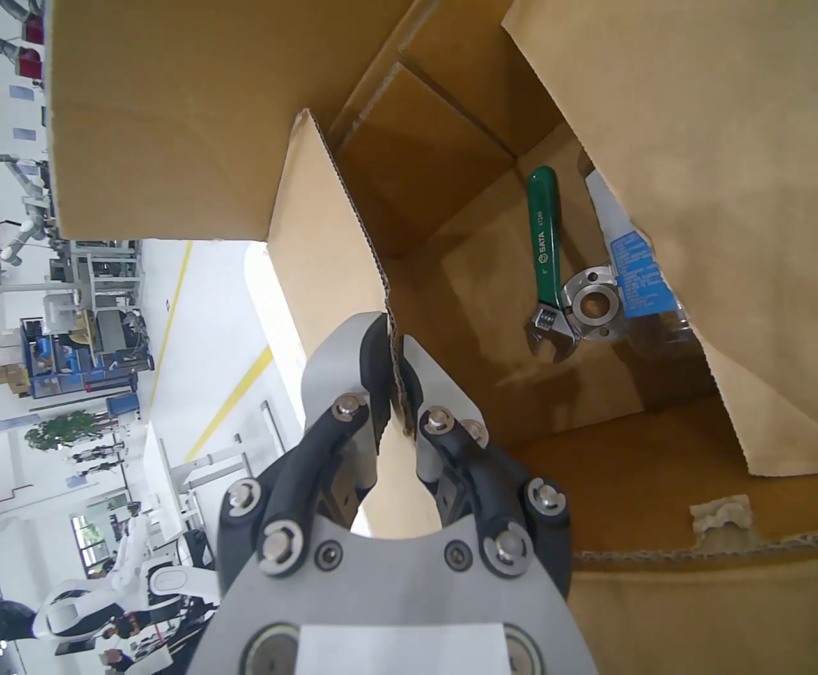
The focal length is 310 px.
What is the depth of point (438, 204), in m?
0.26
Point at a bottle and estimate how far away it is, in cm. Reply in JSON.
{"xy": [660, 329], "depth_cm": 20.5}
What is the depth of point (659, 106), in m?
0.10
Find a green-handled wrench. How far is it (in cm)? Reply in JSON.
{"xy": [549, 324], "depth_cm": 25.2}
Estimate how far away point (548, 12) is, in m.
0.12
